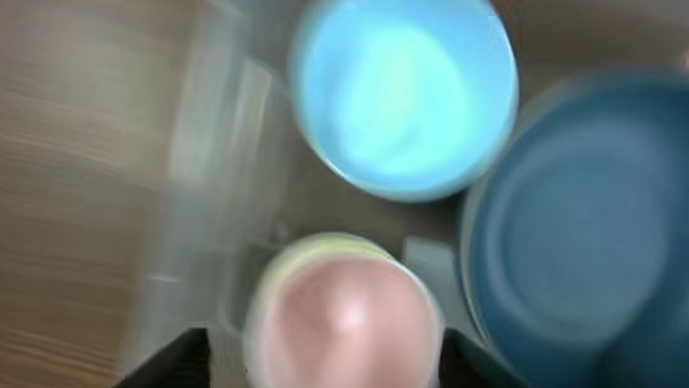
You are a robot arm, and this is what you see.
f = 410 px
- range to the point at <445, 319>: 30 centimetres
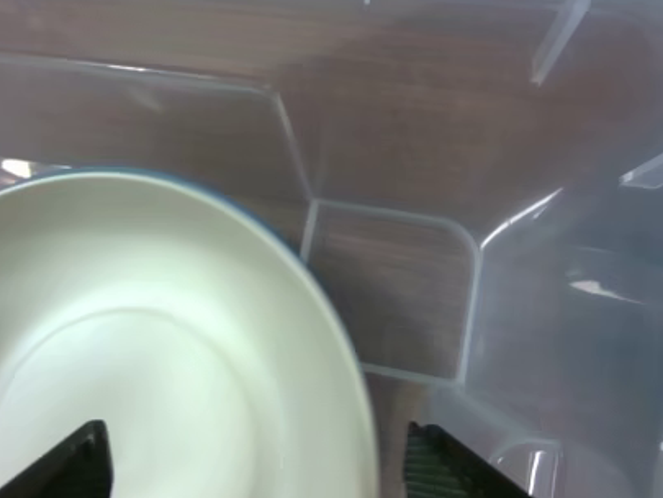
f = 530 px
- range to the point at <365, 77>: 15 centimetres
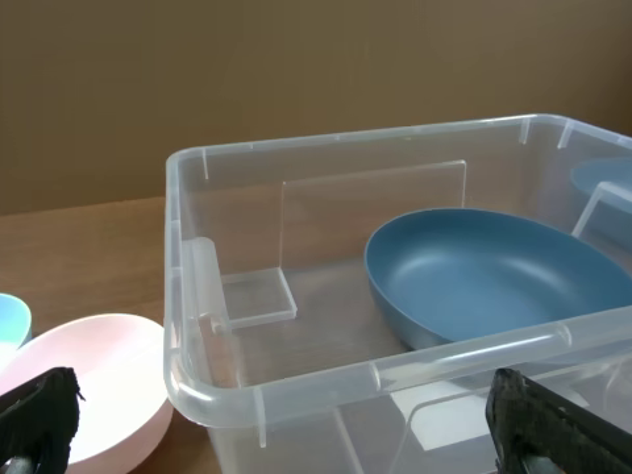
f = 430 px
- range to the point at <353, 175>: 41 centimetres
